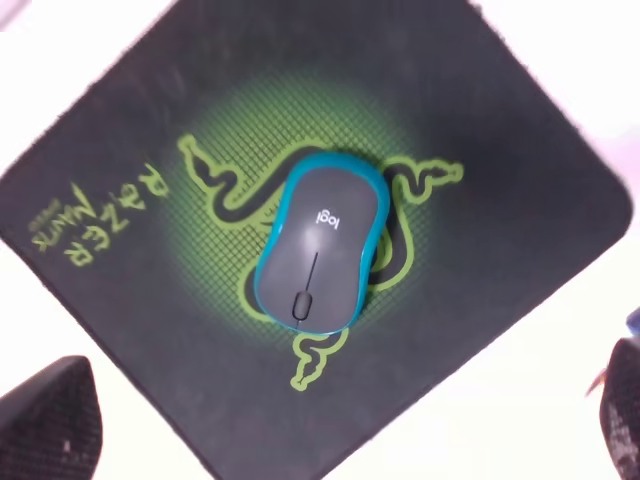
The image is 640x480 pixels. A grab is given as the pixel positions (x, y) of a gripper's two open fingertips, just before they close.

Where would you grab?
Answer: [[253, 224], [392, 262]]

